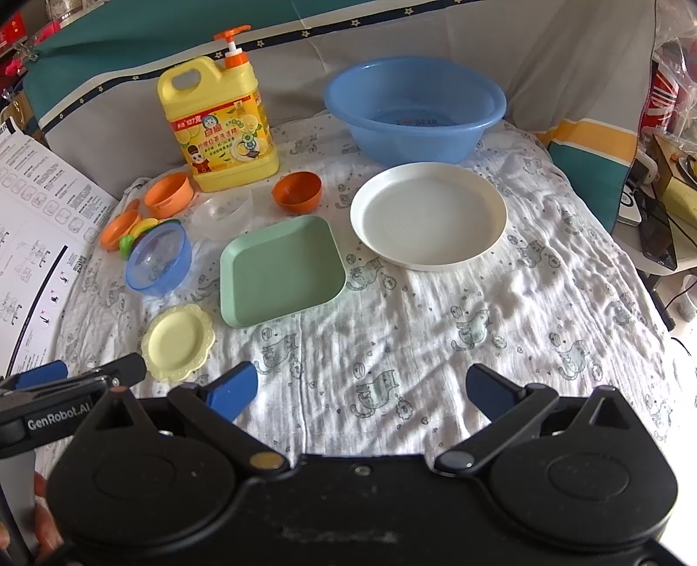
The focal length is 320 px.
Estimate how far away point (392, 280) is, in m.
0.34
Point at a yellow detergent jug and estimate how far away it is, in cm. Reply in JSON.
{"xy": [220, 131], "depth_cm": 40.5}
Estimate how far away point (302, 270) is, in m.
0.36
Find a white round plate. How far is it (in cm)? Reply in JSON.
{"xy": [429, 216], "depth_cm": 38.4}
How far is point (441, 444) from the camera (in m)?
0.23
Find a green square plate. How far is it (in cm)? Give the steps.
Position in the image: (281, 270)
Edge pixels: (219, 288), (338, 251)
Apparent size = sqrt((338 - 219)^2 + (288 - 251)^2) = 125 px
Actual size ≈ 14.7 cm
Depth = focal length * actual size / apparent size = 320 * 14.7 / 125 = 37.6 cm
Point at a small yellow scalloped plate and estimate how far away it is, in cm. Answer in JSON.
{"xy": [179, 341], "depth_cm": 31.9}
